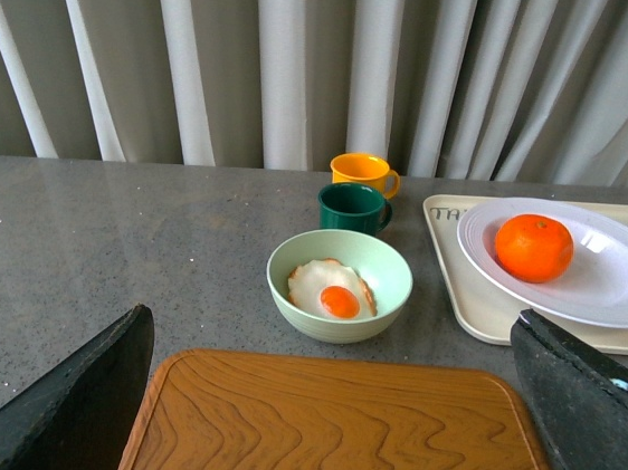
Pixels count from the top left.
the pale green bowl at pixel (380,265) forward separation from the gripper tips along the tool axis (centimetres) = 28.4
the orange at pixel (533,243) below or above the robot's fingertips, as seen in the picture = above
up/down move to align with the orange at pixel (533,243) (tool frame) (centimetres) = 16.6 down
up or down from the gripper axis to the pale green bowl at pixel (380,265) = down
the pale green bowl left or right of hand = right
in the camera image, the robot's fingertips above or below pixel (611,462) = above
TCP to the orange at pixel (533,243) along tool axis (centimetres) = 29.8
